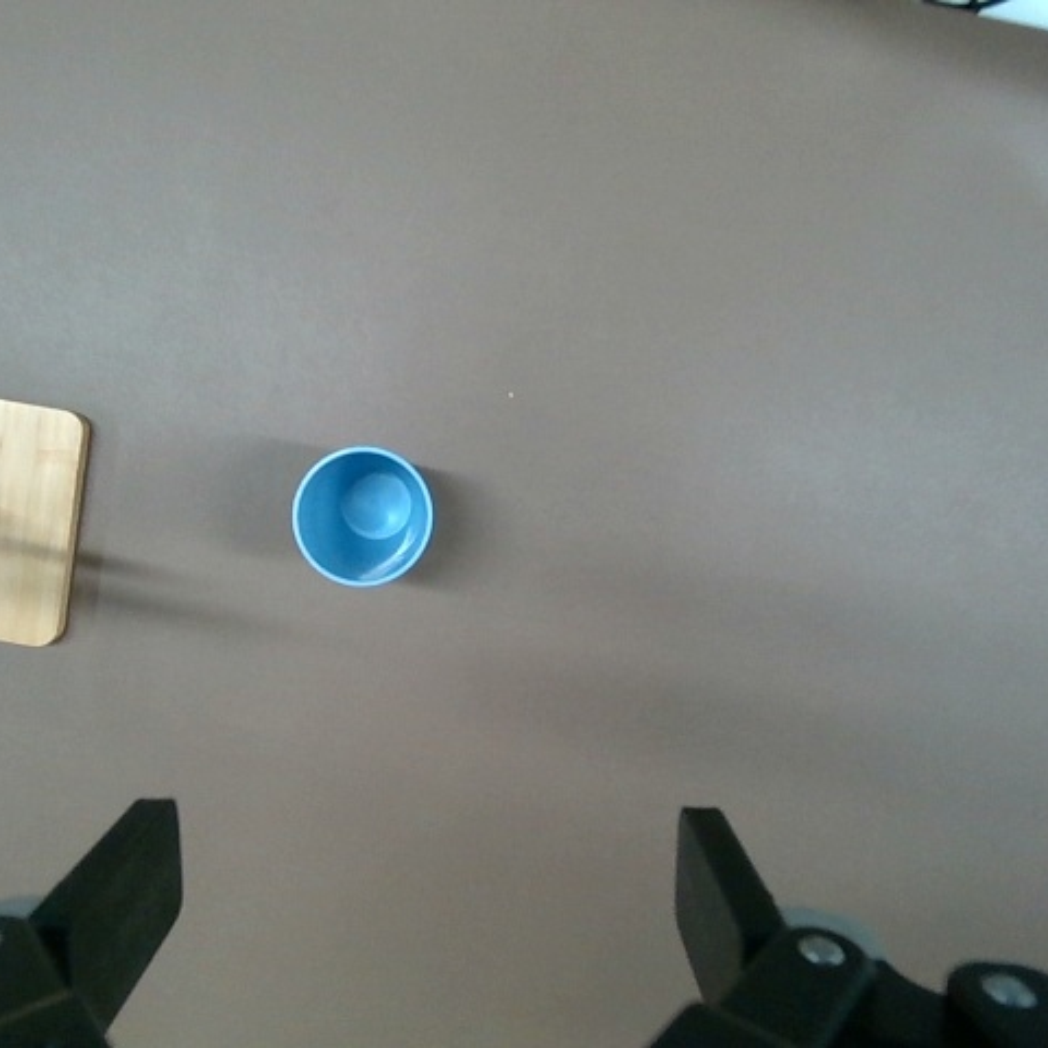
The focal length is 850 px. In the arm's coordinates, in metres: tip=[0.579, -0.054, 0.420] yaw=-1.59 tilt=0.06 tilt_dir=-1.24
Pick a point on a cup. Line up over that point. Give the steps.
Cup: pixel (361, 516)
Where the gripper would land: (435, 582)
Error right in the image ≈ -0.050 m
Error up in the image ≈ 0.047 m
Image right, in the arm's axes = (cos(yaw), sin(yaw)) = (cos(-1.59), sin(-1.59)) = (-0.019, -1.000)
Image up, in the arm's axes = (-sin(yaw), cos(yaw)) = (1.000, -0.019)
Move = error right × image right + error up × image up = -0.050 × (-0.019, -1.000) + 0.047 × (1.000, -0.019) = (0.048, 0.049) m
Goal = tip + move = (0.579, -0.054) + (0.048, 0.049) = (0.627, -0.005) m
Length of the move = √(0.048² + 0.049²) = 0.069 m
Already lined up (within 0.02 m)? 0.069 ≥ 0.02, so no
